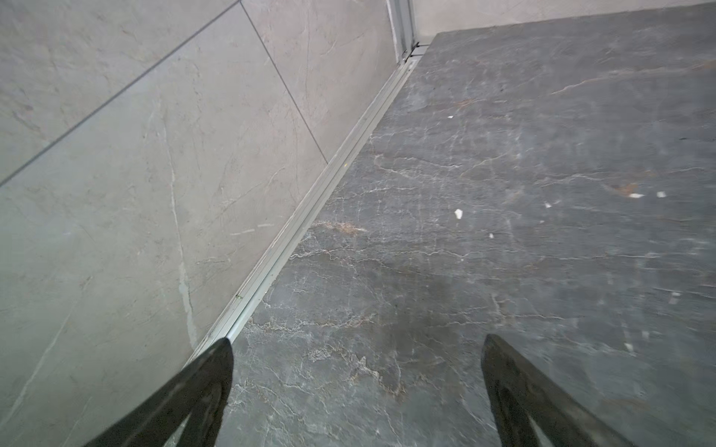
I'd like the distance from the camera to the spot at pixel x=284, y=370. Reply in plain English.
The spot at pixel x=284, y=370 has a depth from the camera of 215 mm.
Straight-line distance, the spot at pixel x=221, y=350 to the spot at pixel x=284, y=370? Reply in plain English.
The distance from the spot at pixel x=221, y=350 to the spot at pixel x=284, y=370 is 152 mm.
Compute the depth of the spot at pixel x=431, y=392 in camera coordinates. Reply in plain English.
From the lens, the spot at pixel x=431, y=392 is about 173 mm away.
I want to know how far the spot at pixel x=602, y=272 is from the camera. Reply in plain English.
Looking through the camera, the spot at pixel x=602, y=272 is about 177 mm away.
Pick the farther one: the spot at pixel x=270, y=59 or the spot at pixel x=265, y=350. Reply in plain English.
From the camera's viewpoint, the farther of the spot at pixel x=270, y=59 and the spot at pixel x=265, y=350 is the spot at pixel x=270, y=59.
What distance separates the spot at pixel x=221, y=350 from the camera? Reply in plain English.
The spot at pixel x=221, y=350 sits 88 mm from the camera.
